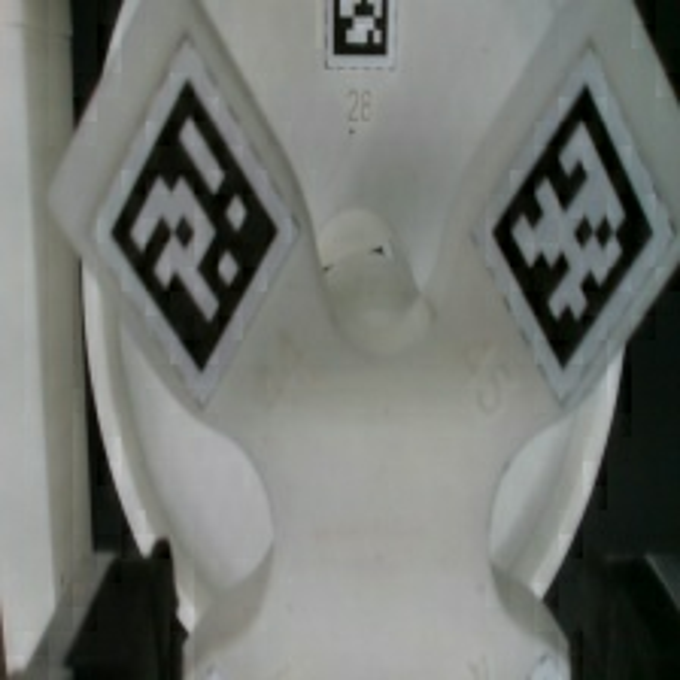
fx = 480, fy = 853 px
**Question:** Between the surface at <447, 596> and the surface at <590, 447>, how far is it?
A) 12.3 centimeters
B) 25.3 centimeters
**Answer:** A

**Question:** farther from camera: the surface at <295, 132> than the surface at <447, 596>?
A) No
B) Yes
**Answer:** B

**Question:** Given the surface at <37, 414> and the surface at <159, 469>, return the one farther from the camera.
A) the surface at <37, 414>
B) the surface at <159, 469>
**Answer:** B

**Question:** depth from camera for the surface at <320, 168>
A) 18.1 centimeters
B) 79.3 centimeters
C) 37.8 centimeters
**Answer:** A

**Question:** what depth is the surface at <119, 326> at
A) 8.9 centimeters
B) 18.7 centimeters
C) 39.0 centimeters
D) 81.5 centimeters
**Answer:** B

